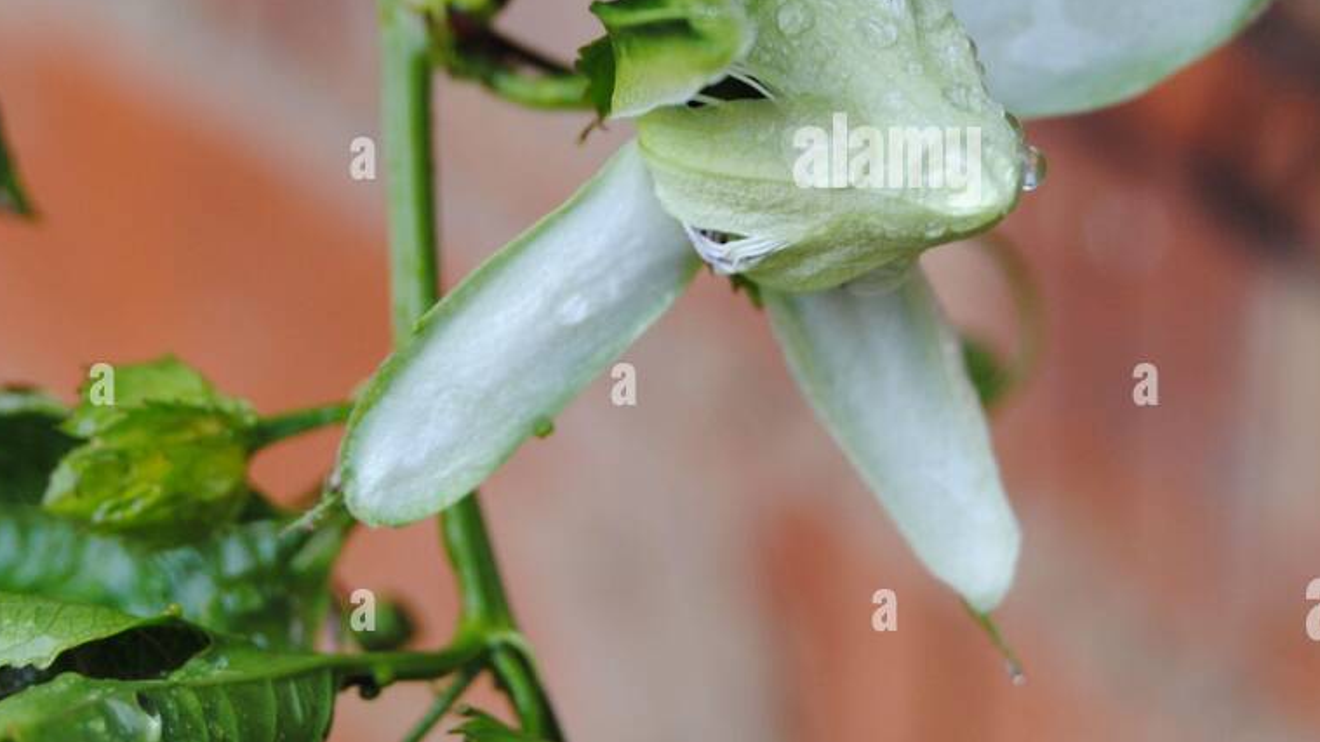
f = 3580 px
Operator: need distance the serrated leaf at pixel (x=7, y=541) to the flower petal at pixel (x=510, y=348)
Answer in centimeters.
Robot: 6.5 centimeters.
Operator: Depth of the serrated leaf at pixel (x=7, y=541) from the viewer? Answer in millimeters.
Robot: 283 millimeters.
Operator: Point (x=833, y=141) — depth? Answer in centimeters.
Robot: 22.7 centimeters.
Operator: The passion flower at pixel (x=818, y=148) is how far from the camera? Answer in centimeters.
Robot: 22.7 centimeters.
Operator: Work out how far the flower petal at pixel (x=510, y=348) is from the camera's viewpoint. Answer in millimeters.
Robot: 239 millimeters.
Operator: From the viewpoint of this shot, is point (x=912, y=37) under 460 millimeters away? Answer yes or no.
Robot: Yes.
